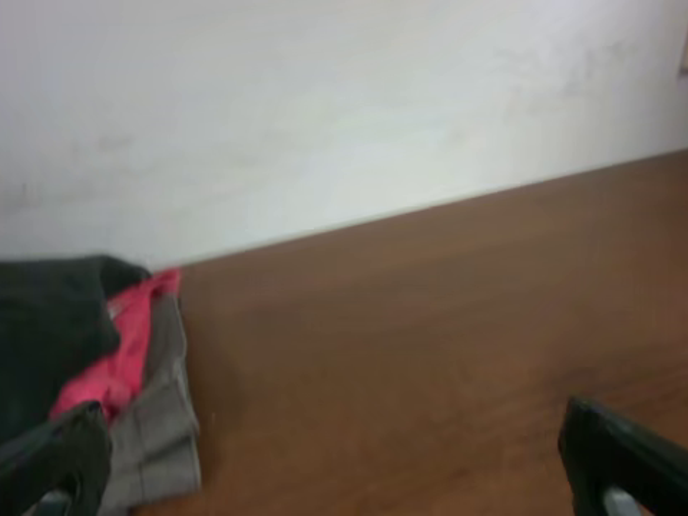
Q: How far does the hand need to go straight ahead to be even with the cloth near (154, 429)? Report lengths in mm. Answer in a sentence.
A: The along-axis distance from the fingertips to the cloth near (154, 429) works out to 148 mm.
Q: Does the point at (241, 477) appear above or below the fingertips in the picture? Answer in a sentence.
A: In the picture, the point at (241, 477) is below the fingertips.
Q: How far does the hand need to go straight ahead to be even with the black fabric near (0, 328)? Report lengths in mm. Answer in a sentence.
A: The along-axis distance from the fingertips to the black fabric near (0, 328) works out to 164 mm.
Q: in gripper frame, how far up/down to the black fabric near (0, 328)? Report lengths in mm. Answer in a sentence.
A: The up/down move of the end effector in its own frame that lines it up with the black fabric near (0, 328) is 91 mm down.
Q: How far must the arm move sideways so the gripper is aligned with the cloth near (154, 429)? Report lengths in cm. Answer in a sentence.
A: The side offset from the fingertips to the cloth near (154, 429) works out to 11.9 cm to the left.
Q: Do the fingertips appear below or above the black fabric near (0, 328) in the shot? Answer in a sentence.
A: In the shot, the fingertips are below the black fabric near (0, 328).
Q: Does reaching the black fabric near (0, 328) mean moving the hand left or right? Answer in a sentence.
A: To reach the black fabric near (0, 328), the hand has to go left.
